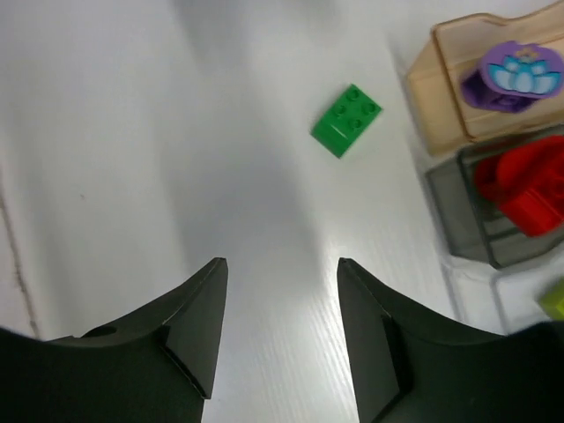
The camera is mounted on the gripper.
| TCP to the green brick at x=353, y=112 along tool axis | 149 mm |
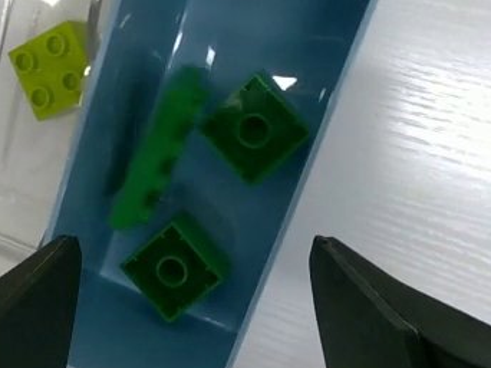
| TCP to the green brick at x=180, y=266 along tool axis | 42 mm |
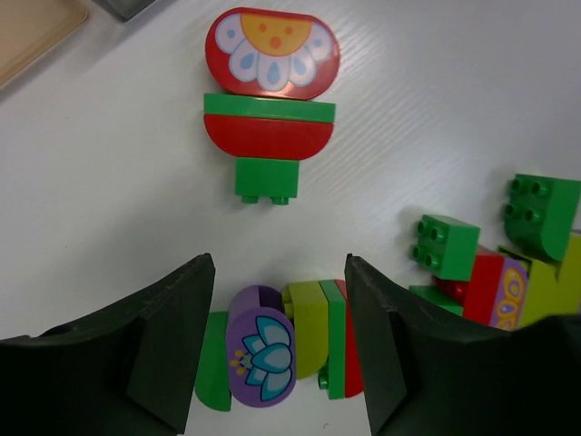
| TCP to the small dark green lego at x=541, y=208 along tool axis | 53 mm |
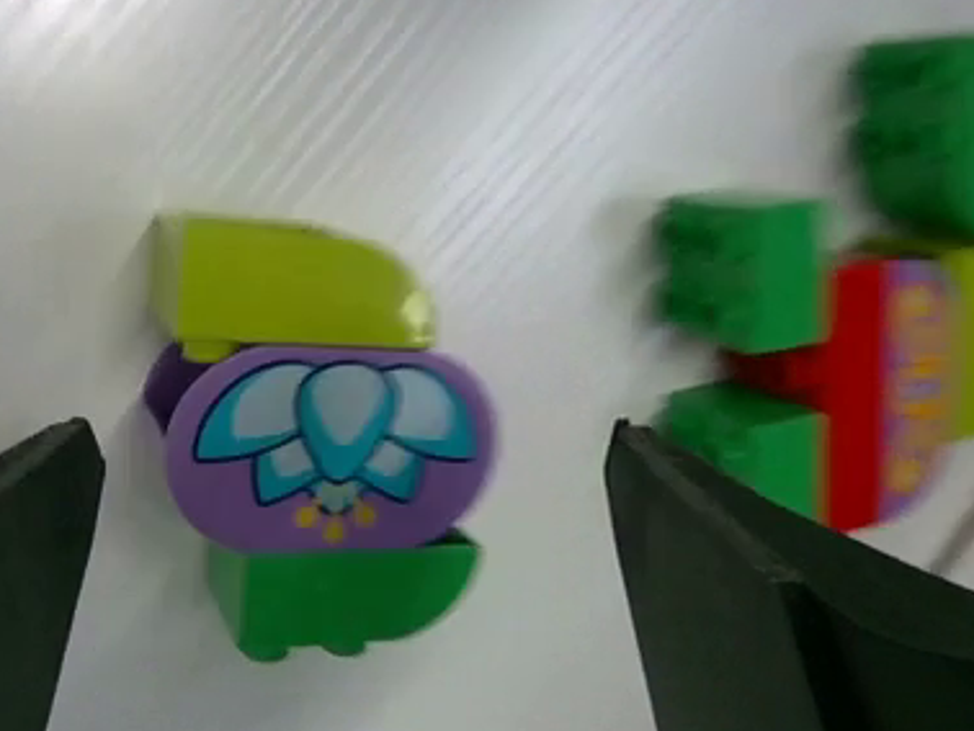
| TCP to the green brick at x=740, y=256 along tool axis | 64 mm |
